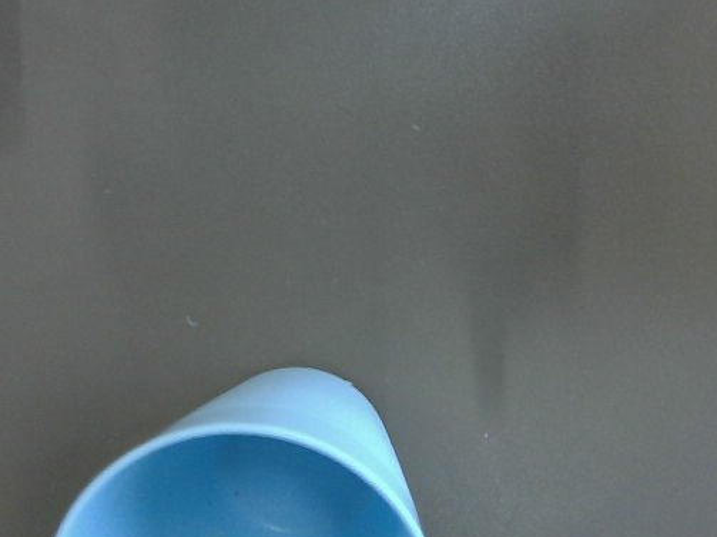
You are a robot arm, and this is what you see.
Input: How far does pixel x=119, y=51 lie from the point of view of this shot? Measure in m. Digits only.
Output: 0.200
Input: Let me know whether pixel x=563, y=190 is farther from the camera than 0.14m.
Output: yes
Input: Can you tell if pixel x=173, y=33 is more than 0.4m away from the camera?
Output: no
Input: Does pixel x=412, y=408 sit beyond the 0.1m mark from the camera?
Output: yes
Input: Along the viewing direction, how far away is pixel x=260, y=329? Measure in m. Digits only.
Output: 0.207
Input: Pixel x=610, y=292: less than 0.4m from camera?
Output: yes
